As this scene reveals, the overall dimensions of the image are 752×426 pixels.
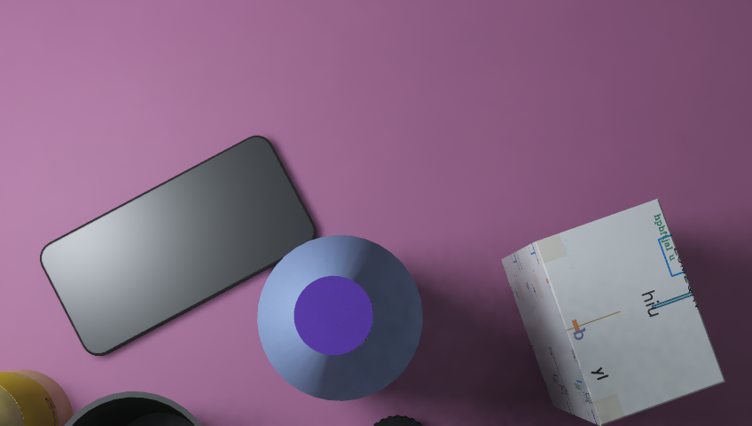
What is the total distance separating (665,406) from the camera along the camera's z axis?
0.836 m

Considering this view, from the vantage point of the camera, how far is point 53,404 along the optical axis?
79.4cm

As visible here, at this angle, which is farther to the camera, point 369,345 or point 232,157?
point 232,157

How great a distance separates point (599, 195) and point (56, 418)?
339mm

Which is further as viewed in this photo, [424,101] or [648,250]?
[424,101]

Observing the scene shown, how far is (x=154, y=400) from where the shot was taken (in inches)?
29.24

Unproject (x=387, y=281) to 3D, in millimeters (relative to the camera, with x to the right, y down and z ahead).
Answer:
(5, 30, 629)

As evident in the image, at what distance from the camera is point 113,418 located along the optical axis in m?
0.791

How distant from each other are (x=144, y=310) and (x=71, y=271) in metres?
0.049

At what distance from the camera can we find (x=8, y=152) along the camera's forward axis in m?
0.847

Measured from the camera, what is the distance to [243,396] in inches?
32.92

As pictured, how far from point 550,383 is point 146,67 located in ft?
0.991

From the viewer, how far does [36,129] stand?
84.8 cm

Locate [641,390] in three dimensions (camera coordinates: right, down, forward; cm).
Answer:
(12.3, 8.2, 66.3)

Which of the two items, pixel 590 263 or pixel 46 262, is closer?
pixel 590 263

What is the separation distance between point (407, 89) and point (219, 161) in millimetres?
120

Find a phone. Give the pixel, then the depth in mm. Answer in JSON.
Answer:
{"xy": [176, 245], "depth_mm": 835}

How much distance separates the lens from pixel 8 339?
0.838 m
